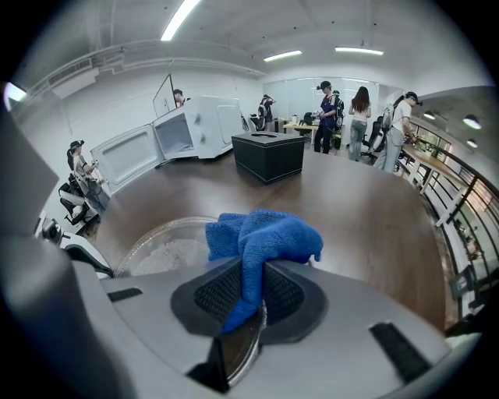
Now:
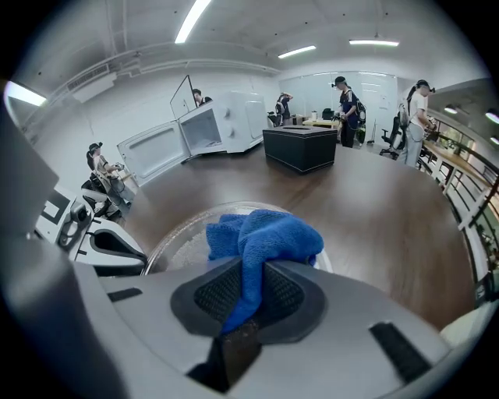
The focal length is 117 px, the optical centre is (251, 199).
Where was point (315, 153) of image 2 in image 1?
[279, 162]
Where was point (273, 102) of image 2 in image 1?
[255, 105]
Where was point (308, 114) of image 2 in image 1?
[289, 118]
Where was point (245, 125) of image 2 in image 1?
[216, 130]
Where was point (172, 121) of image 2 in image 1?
[146, 124]
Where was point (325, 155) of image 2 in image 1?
[291, 164]
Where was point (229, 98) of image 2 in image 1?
[199, 103]
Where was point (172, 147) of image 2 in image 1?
[146, 151]
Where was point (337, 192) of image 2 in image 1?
[299, 203]
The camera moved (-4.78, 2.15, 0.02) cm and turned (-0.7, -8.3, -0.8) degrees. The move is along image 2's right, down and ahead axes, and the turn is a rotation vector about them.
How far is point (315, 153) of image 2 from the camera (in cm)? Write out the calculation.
Match in image 1: (279, 162)
Lens distortion: too large to triangulate
Depth by eye ≈ 24.8 cm
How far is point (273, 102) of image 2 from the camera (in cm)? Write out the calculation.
Match in image 1: (255, 105)
Lens distortion: too large to triangulate
Depth by eye ≈ 404.7 cm
